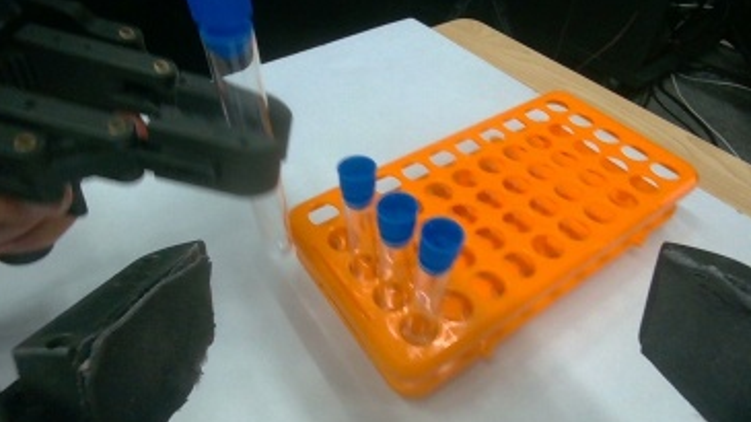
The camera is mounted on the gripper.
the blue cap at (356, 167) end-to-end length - 22 mm
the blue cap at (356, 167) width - 14 mm
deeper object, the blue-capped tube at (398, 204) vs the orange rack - The orange rack
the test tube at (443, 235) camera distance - 160 mm
